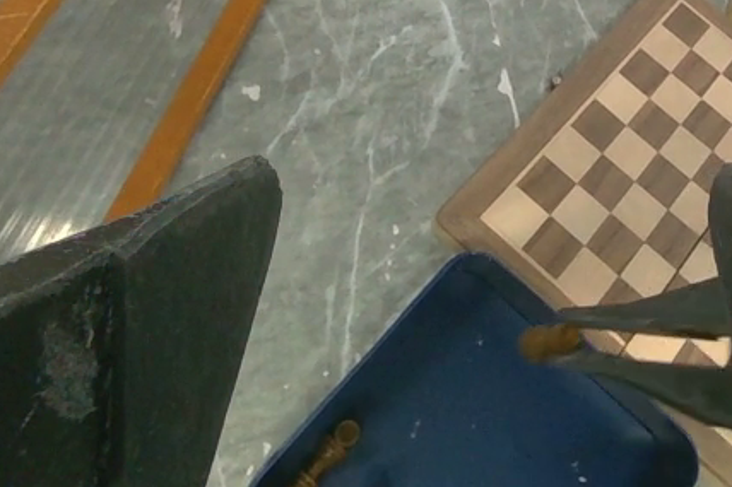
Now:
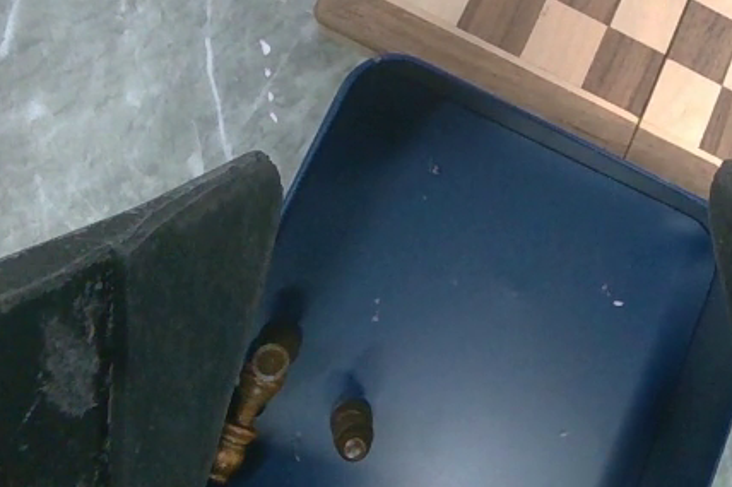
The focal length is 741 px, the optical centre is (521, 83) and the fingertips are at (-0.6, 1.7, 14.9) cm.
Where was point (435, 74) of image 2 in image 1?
[503, 271]
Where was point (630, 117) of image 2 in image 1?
[620, 341]
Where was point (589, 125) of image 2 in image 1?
[592, 337]
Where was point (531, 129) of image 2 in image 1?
[553, 329]
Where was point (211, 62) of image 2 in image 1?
[359, 229]
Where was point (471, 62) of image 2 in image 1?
[525, 274]
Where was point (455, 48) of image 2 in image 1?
[517, 263]
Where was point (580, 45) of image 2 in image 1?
[597, 283]
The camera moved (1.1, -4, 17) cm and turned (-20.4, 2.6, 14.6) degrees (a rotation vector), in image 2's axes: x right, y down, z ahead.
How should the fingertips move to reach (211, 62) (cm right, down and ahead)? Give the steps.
In image 1: (359, 229)
Lens distortion: small
With the camera's turn undone = (359, 229) rotated by (20.4, -2.6, -14.6) degrees = (335, 6)
Disparity in x = 335 - 211 = 124 px
Pixels from centre = 335 - 521 = -186 px
Depth = (focal length * move right - pixels from centre * move ahead) / disparity = (741 * 1.1 - (-186) * 17) / 124 = (815.1 - (-3162)) / 124 = 3977.1 / 124 = 32.1 cm
Right of the camera = (x - centre x) * depth / focal length = (211 - 521) * 32.1 / 741 = -13.4 cm
Down from the camera = (y - centre y) * depth / focal length = (62 - 83) * 32.1 / 741 = -0.9 cm
From the fingertips = (right, down, depth) - fingertips = (-13.4, -0.9, 32.1) - (-0.6, 1.7, 14.9) = (-12.8, -2.6, 17.2) cm
If I closed now, would that point be between the fingertips? no
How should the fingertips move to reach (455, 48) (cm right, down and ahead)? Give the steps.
In image 1: (517, 263)
Lens distortion: small
With the camera's turn undone = (517, 263) rotated by (20.4, -2.6, -14.6) degrees = (495, -2)
Disparity in y = -2 - 48 = -50 px
Pixels from centre = -2 - 83 = -85 px
Depth = (focal length * move down - pixels from centre * move ahead) / disparity = (741 * (-4) - (-85) * 17) / (-50) = (-2964 - (-1445)) / (-50) = -1519 / (-50) = 30.4 cm
Right of the camera = (x - centre x) * depth / focal length = (455 - 521) * 30.4 / 741 = -2.7 cm
Down from the camera = (y - centre y) * depth / focal length = (48 - 83) * 30.4 / 741 = -1.4 cm
From the fingertips = (right, down, depth) - fingertips = (-2.7, -1.4, 30.4) - (-0.6, 1.7, 14.9) = (-2.1, -3.1, 15.5) cm
If I closed now, would that point be between the fingertips? no
